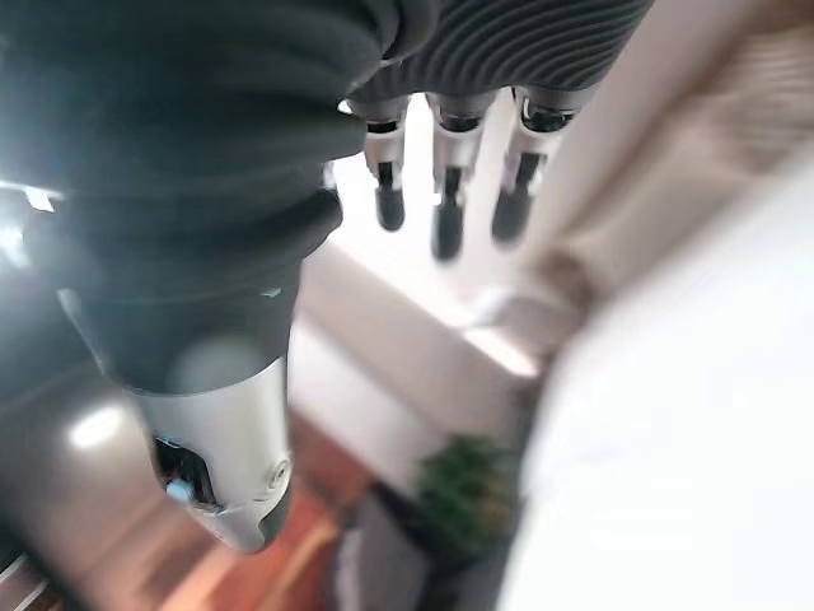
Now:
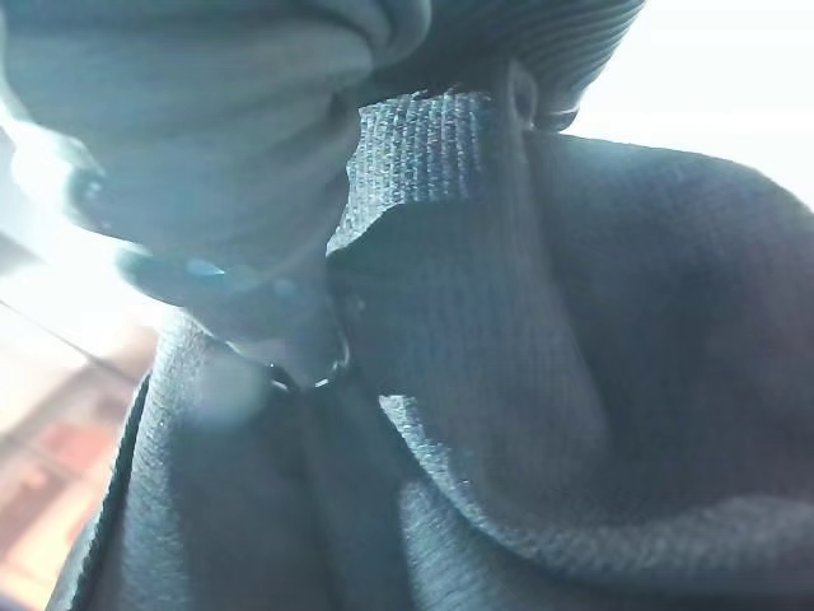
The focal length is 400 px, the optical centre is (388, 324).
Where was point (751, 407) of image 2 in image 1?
out of view
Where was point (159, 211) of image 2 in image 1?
out of view
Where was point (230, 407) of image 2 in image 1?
out of view
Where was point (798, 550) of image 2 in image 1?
out of view
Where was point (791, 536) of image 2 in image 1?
out of view
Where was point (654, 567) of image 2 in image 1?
out of view
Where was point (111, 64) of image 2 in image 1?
out of view
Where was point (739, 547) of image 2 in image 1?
out of view
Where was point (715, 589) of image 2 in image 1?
out of view
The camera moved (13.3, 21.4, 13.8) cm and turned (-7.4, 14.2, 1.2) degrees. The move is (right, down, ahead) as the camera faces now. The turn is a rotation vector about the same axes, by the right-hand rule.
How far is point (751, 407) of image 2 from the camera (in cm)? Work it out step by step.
Same point in image 1: out of view, so can't triangulate
Depth by eye ≈ 7.8 cm
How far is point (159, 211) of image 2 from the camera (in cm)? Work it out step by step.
Same point in image 1: out of view, so can't triangulate
Depth by eye ≈ 6.5 cm
